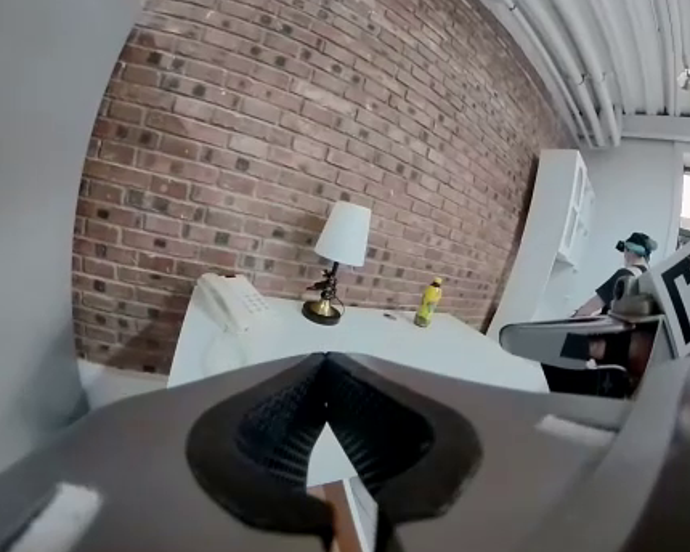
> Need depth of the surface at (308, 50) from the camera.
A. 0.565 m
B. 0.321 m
A
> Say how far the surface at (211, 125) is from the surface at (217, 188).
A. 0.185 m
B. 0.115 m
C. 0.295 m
A
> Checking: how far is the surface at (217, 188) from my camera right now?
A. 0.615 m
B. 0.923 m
A
